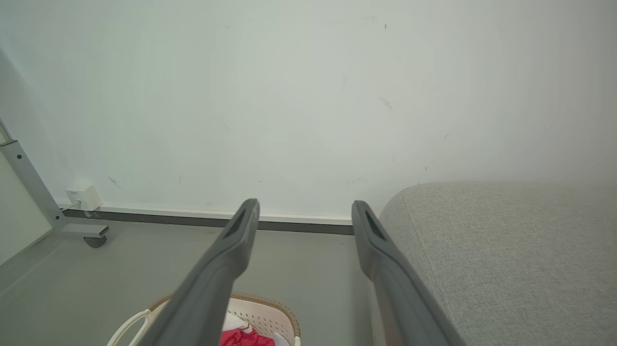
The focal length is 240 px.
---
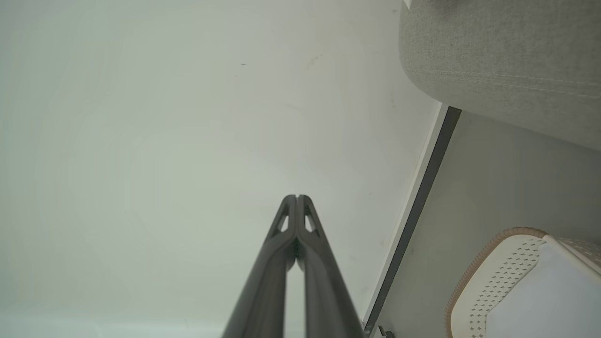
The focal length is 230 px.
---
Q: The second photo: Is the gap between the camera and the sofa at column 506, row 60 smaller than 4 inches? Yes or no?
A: no
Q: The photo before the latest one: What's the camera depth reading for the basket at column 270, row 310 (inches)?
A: 17.6
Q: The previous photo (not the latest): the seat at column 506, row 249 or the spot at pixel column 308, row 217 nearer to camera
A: seat at column 506, row 249
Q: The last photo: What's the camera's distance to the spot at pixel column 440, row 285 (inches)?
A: 26.4
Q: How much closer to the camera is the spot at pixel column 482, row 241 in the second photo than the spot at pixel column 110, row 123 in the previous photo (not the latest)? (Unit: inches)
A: 6.6
